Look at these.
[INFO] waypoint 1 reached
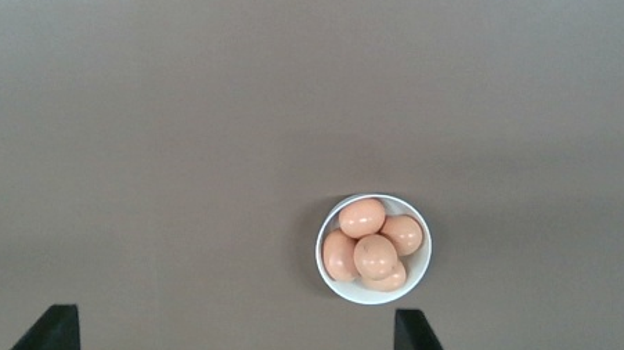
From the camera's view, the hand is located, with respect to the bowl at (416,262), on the left.
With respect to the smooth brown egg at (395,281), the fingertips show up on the left side of the frame.
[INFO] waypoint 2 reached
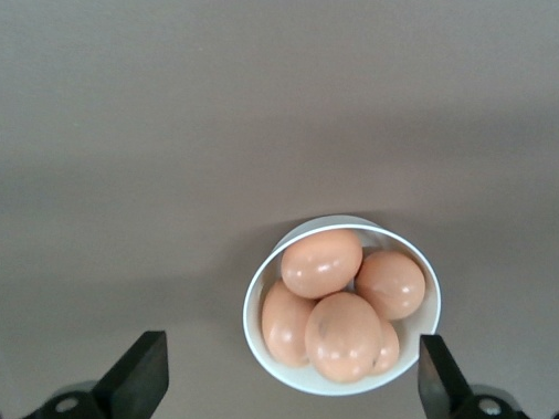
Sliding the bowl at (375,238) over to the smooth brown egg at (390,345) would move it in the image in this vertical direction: down.
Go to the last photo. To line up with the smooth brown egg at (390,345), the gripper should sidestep right.
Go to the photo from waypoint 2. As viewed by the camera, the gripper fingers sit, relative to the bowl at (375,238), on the left.
